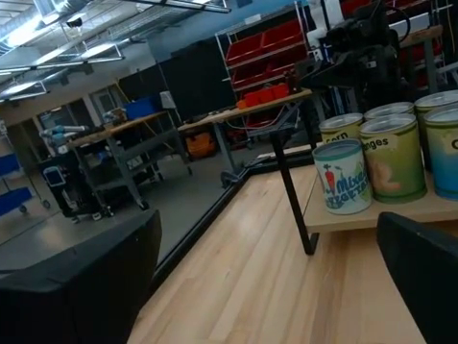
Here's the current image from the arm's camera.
[request] Pushed sideways the short way to the frame's border, which border does the shelf can at (337,156) hit, left or right?
[reply] Right.
[request] Should the camera pan left to bring the green-labelled metal can at (339,128) to the centre of the shot?
[reply] No.
[request] Which edge of the photo, left or right, is the shelf can at (337,156) farther from?
[reply] Left.
[request] Is it false that the green-labelled metal can at (339,128) sits left of the photo's centre?
[reply] Yes.
